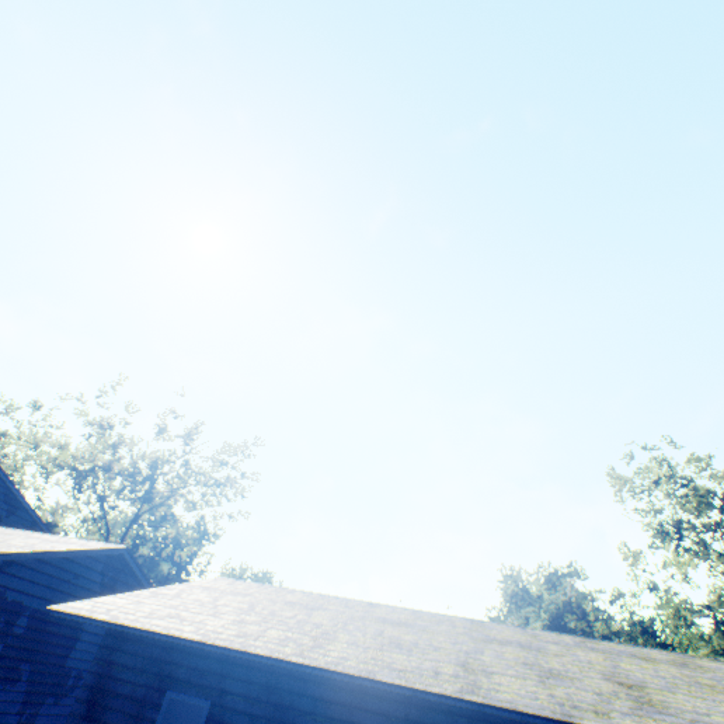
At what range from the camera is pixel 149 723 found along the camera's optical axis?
830 centimetres

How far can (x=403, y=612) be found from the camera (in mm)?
12594

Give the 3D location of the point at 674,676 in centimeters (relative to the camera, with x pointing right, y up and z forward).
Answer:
(650, -664, 918)

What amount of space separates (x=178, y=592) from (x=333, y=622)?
453 cm

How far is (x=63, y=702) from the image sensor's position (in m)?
12.0

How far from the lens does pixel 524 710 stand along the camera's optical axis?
6429 millimetres

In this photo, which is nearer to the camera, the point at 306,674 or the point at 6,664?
the point at 306,674

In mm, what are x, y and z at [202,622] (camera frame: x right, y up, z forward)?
(-3436, -5640, 9123)

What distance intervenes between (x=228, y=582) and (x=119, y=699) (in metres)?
5.45

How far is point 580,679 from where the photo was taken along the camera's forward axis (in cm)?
824

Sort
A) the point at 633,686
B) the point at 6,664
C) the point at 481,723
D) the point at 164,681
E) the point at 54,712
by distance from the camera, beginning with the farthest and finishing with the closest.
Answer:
1. the point at 54,712
2. the point at 6,664
3. the point at 164,681
4. the point at 633,686
5. the point at 481,723

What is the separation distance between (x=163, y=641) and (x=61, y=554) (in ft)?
15.1

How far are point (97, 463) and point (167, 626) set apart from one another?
34452mm

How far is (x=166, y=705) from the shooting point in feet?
27.7

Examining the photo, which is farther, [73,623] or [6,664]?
[73,623]

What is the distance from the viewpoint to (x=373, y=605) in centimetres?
1313

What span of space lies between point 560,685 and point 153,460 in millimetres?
33398

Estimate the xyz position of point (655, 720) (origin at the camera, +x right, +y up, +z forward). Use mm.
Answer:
(4483, -5529, 6672)

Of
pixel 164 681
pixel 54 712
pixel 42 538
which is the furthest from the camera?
pixel 42 538

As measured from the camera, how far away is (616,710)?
6.88 m

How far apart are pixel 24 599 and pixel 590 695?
43.7 feet

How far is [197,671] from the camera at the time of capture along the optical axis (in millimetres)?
8756
